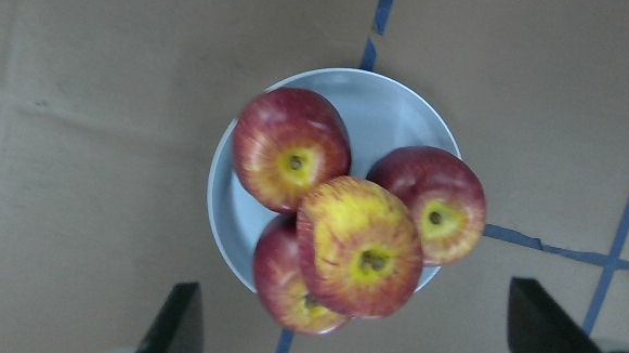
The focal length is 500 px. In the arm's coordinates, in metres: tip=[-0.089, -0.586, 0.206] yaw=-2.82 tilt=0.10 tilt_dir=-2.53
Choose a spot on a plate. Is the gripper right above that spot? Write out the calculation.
Plate: pixel (385, 116)
Where the gripper would land: (323, 216)
Offset right in the picture ≈ 0.056 m
Offset up in the picture ≈ 0.039 m
Picture right, in the arm's axes = (cos(yaw), sin(yaw)) = (cos(-2.82), sin(-2.82)) = (-0.949, -0.316)
Picture up, in the arm's axes = (-sin(yaw), cos(yaw)) = (0.316, -0.949)
Move = offset right × picture right + offset up × picture up = 0.056 × (-0.949, -0.316) + 0.039 × (0.316, -0.949) = (-0.041, -0.055) m
Target = tip + move = (-0.089, -0.586) + (-0.041, -0.055) = (-0.130, -0.641) m
Distance to move = √((-0.041)² + (-0.055)²) = 0.069 m
Lined up (within 0.02 m)? 0.069 ≥ 0.02, so no
